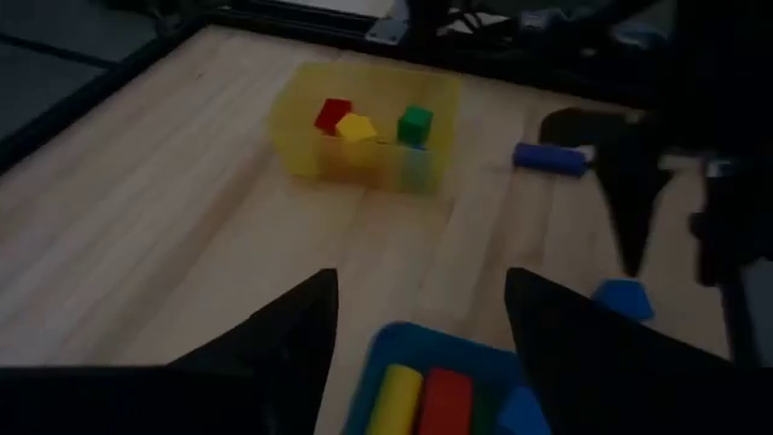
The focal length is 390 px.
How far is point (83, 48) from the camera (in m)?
2.331
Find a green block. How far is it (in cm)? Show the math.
Pixel: (414, 125)
Edge pixels: (398, 120), (429, 131)
Span in the image = √((429 − 398)² + (131 − 120)²) = 33 px
Physical span ≈ 3.6 cm
Distance = focal length × physical span / span in the image = 390 × 3.6 / 33 = 42.5 cm
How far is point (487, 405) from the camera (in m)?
0.253
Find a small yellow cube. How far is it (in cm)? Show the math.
Pixel: (355, 128)
Edge pixels: (337, 130), (370, 123)
Span in the image = √((370 − 337)² + (130 − 123)²) = 34 px
Physical span ≈ 3.4 cm
Distance = focal length × physical span / span in the image = 390 × 3.4 / 34 = 39.0 cm
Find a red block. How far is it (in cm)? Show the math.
Pixel: (447, 404)
Edge pixels: (423, 400), (471, 406)
Span in the image = √((471 − 423)² + (406 − 400)²) = 48 px
Physical span ≈ 3.0 cm
Distance = focal length × physical span / span in the image = 390 × 3.0 / 48 = 24.4 cm
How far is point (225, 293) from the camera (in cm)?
34.2
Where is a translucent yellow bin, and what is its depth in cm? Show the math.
Pixel: (379, 163)
Edge pixels: (271, 113), (453, 136)
Span in the image = √((453 − 271)² + (136 − 113)²) = 183 px
Physical span ≈ 19.0 cm
Distance = focal length × physical span / span in the image = 390 × 19.0 / 183 = 40.5 cm
